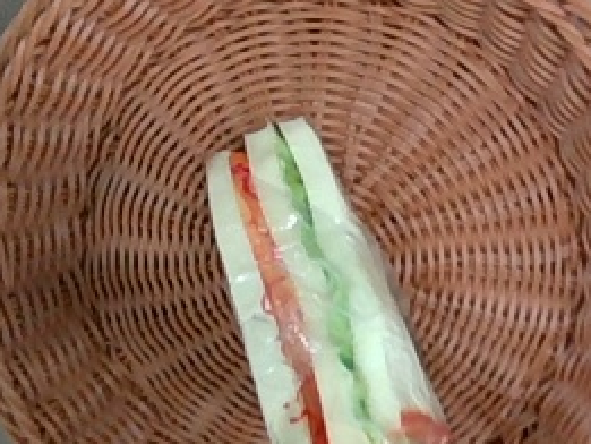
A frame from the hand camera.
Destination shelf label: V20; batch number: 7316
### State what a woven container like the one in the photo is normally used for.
Holding or carrying things

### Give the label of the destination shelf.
V20

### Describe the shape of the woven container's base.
Round

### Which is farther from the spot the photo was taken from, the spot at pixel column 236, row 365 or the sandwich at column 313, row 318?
spot at pixel column 236, row 365

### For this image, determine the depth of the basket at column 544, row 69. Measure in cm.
32.9

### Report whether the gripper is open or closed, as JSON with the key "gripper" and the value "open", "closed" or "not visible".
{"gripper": "not visible"}

